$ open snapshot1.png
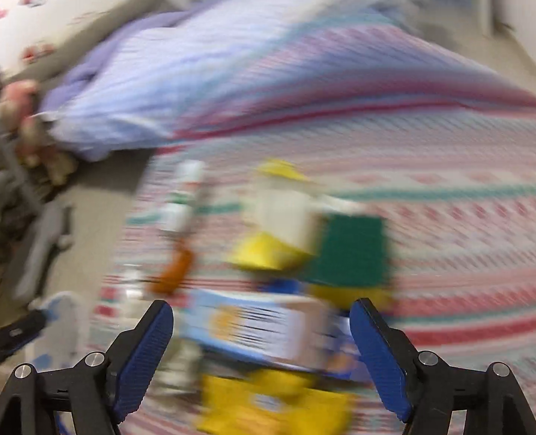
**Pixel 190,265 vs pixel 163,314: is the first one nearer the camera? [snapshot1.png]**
No

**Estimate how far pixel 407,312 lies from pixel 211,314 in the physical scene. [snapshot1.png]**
About 14.9 centimetres

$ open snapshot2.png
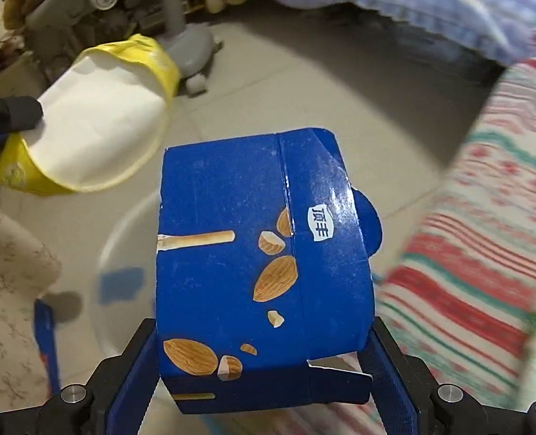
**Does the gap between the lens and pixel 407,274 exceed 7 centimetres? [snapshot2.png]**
Yes

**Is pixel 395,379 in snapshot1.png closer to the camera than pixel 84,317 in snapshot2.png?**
Yes

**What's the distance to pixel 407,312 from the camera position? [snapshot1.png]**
About 16.3 centimetres

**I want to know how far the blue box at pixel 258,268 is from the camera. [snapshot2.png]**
About 10.7 centimetres

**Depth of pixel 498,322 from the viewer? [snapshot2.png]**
About 13.7 centimetres

